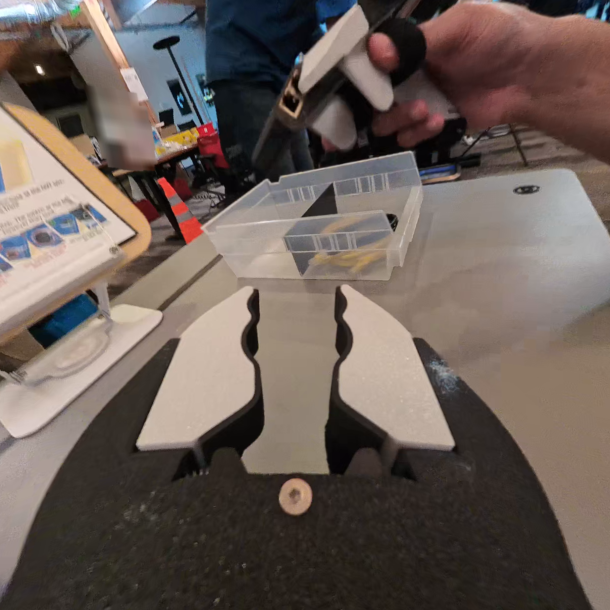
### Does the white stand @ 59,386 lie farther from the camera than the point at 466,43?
yes

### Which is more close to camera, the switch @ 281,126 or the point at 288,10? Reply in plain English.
Looks like the switch @ 281,126.

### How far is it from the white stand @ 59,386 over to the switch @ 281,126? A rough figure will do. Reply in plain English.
Approximately 442mm.

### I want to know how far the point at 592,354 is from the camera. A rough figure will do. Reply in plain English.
Depth: 220mm.

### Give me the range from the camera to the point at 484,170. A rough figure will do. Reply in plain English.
The camera is 2247mm from the point at 484,170.

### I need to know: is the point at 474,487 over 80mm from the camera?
no

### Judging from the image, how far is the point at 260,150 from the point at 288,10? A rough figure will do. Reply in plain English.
Best guess: 1161mm.

